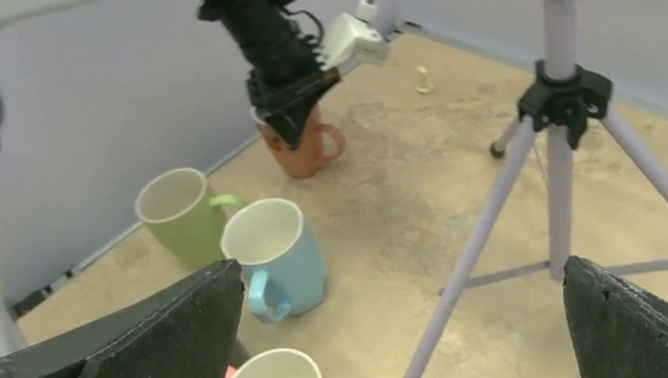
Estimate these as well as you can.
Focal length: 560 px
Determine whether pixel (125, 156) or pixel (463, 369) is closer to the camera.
Pixel (463, 369).
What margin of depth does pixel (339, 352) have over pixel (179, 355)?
Roughly 44.5 cm.
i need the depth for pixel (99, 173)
Roughly 78.2 cm.
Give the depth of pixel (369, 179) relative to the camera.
Roughly 71.8 cm.
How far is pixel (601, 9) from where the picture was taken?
Roughly 66.2 cm.
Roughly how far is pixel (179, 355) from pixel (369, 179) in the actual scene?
Roughly 61.3 cm.
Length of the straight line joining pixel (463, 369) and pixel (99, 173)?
Roughly 54.2 cm.
